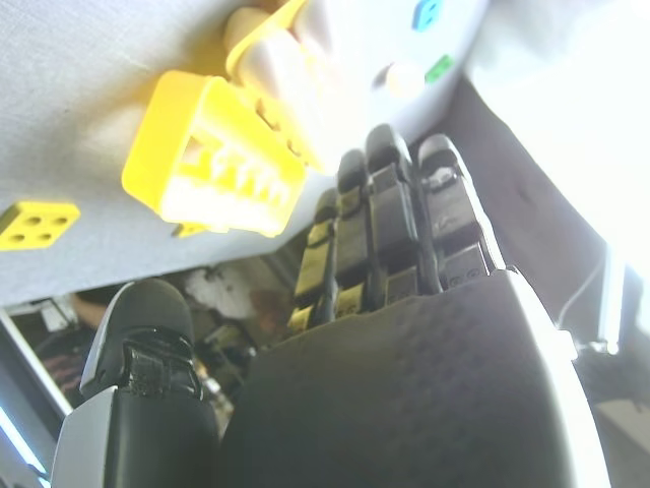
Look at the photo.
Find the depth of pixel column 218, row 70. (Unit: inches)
I'd say 9.1in.

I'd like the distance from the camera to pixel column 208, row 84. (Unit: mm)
I'd say 192mm.

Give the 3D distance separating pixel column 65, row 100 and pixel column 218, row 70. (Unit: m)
They're about 0.094m apart.

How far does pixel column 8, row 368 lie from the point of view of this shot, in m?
Around 0.381m.

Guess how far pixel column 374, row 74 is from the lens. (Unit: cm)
Approximately 39.1cm.

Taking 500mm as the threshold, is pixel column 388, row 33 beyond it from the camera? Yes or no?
no

